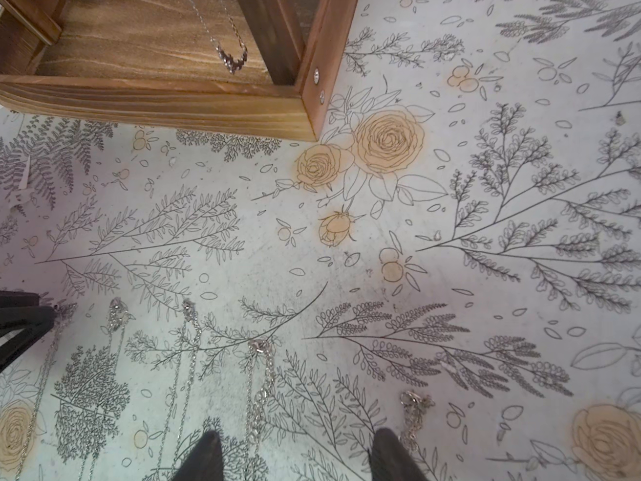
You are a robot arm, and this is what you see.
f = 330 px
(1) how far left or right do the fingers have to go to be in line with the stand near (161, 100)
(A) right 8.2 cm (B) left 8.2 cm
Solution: B
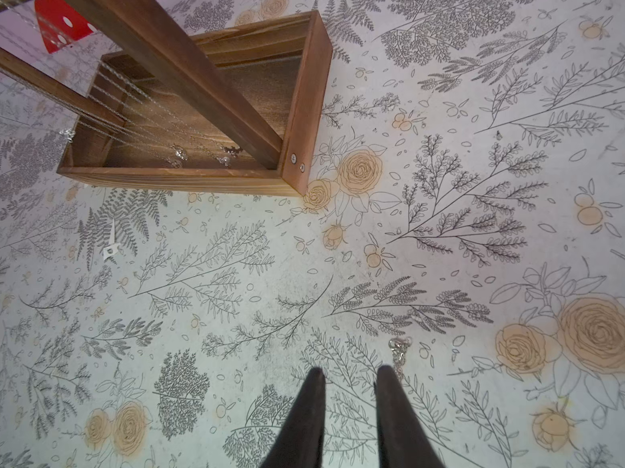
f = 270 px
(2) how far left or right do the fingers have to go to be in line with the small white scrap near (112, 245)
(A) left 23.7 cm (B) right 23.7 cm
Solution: A
